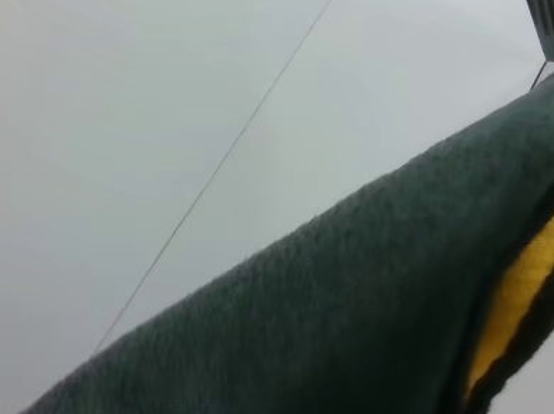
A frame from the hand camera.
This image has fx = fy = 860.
point (514, 47) distance to camera: 1.03 m
range to point (317, 136): 0.78 m
sensor-to-point (256, 71) distance: 0.71 m
dist point (10, 104) to point (256, 71): 0.23 m
